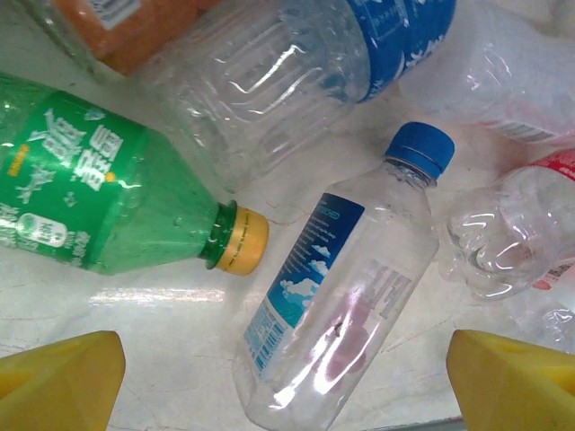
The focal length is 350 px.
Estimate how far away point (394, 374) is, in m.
0.245
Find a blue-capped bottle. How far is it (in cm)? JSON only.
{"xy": [362, 253], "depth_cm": 15.4}
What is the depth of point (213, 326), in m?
0.198
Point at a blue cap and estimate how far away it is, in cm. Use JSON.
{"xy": [420, 144], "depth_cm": 17.0}
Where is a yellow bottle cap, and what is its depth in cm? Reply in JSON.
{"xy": [243, 256], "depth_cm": 14.8}
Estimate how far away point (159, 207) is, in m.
0.126
